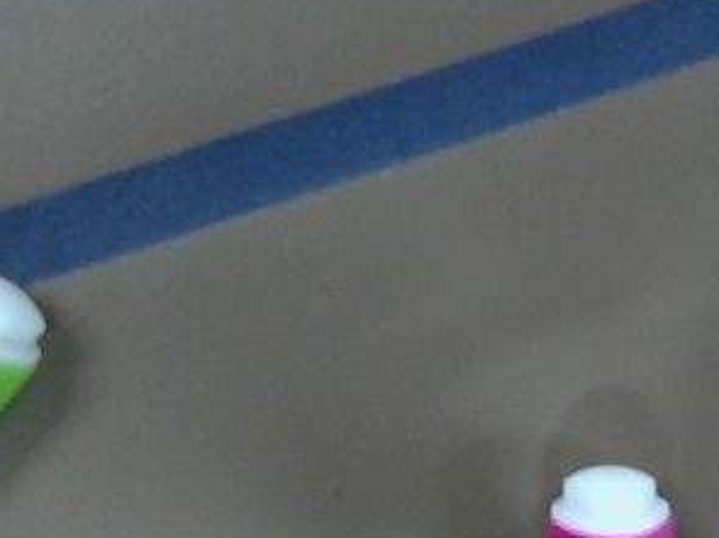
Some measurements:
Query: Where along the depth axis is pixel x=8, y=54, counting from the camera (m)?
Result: 0.148 metres
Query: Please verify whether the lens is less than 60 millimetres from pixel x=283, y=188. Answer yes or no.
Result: no
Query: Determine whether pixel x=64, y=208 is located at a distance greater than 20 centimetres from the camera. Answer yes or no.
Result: no
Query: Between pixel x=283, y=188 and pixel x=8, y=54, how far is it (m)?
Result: 0.037 metres
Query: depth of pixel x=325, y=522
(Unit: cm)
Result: 15.1 centimetres
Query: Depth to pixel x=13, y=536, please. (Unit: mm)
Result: 152 millimetres
